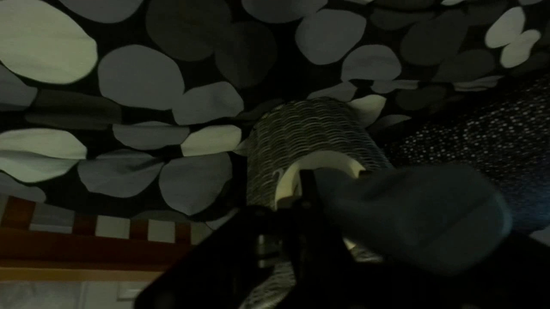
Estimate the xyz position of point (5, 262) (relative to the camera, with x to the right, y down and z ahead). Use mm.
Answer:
(-406, 160, 474)

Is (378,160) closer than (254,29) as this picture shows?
No

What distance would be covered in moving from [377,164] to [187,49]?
26.9cm

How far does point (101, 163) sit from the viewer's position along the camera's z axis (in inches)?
18.46

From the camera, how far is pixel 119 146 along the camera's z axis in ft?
1.52

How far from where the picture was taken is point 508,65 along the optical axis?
481 mm

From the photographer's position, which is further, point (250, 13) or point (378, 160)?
point (378, 160)

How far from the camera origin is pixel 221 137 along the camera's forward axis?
0.48 m

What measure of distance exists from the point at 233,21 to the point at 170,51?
0.257 ft

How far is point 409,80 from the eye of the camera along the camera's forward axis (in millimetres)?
477

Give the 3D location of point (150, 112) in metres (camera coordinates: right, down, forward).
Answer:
(-0.167, -0.058, 0.418)

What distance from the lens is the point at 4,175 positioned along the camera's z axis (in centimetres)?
43.6

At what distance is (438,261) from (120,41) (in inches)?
13.80

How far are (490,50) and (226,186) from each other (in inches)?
17.69

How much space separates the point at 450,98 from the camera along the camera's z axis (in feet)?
1.74

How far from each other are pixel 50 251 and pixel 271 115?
431 mm

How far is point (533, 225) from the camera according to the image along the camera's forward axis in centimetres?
77.4

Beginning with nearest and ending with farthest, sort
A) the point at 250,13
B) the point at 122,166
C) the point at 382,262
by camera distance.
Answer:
the point at 382,262, the point at 250,13, the point at 122,166

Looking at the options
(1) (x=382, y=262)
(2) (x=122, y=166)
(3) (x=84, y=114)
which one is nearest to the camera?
(1) (x=382, y=262)

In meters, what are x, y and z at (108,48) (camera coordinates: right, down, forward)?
(-0.177, -0.113, 0.332)

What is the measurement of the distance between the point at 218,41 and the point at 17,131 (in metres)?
0.28

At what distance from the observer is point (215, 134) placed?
478 millimetres
